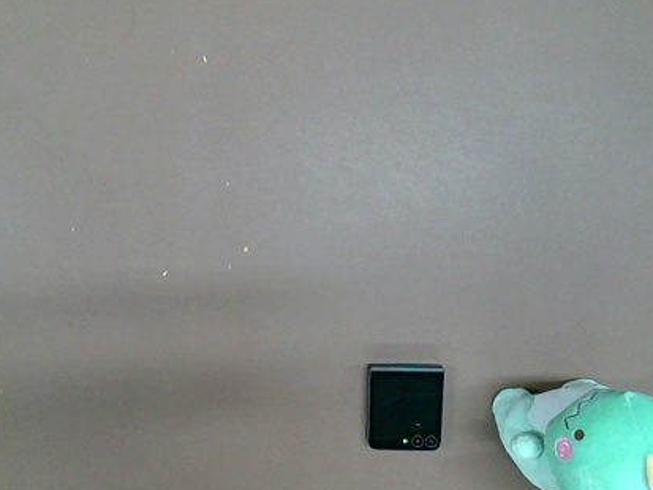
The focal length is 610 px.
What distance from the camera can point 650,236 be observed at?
0.588 metres

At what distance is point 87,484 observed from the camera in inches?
23.23

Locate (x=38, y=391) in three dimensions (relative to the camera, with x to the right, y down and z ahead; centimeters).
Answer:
(-28.7, 14.5, 58.6)

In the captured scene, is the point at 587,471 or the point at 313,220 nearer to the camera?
the point at 587,471

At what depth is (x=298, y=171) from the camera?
1.905 ft

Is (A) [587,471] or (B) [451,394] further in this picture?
(B) [451,394]

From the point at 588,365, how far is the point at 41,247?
0.541m

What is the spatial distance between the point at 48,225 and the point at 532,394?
48.8 centimetres

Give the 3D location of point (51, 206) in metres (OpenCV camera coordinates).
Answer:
(-0.264, -0.037, 0.579)

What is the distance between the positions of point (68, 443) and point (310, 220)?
0.329m

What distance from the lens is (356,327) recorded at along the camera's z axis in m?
0.589

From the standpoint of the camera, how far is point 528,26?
57.8 centimetres

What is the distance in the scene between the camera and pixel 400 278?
1.927 feet

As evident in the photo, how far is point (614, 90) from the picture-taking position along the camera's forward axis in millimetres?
582

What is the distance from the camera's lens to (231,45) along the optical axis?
574 mm

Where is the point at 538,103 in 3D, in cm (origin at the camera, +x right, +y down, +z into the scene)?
(19.4, -12.9, 58.2)

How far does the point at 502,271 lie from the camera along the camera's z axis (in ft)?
1.930

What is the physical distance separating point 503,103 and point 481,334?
216 millimetres

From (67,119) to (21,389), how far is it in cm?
26.9

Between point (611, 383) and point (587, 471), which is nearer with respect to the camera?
point (587, 471)
